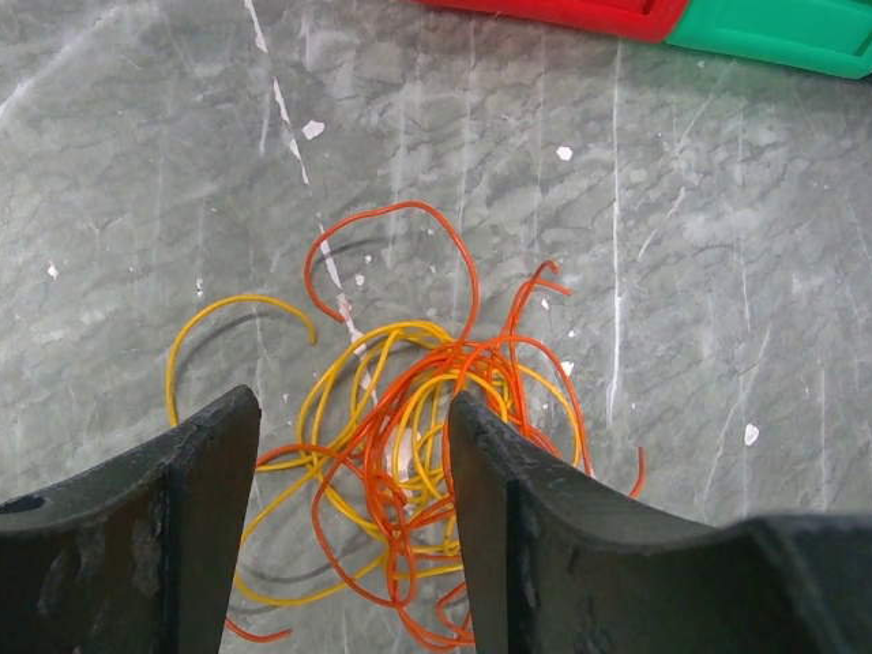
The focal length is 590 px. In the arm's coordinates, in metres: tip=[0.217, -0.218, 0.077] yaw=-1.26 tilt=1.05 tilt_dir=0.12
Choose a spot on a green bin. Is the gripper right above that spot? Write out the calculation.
Green bin: pixel (833, 37)
Going straight down, the gripper lands at: (297, 401)
Gap right in the image ≈ 0.228 m
Gap up in the image ≈ 0.166 m
Image right, in the arm's axes = (cos(yaw), sin(yaw)) = (cos(-1.26), sin(-1.26)) = (0.306, -0.952)
Image up, in the arm's axes = (-sin(yaw), cos(yaw)) = (0.952, 0.306)
Move = gap right · image right + gap up · image up = 0.228 · (0.306, -0.952) + 0.166 · (0.952, 0.306) = (0.228, -0.166) m
Target = tip + move = (0.217, -0.218) + (0.228, -0.166) = (0.445, -0.384) m
Length of the move = √(0.228² + (-0.166)²) = 0.282 m
Lined up (within 0.02 m)? 0.282 ≥ 0.02, so no
